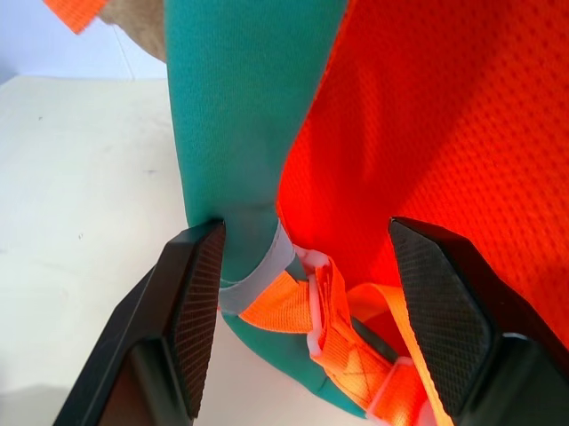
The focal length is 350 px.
Pixel (486, 294) sits 64 mm from the camera.
The camera sees pixel (203, 110) at a depth of 80 mm.
From the teal strap seen at (241, 132) to pixel (338, 14) it is 33 mm.
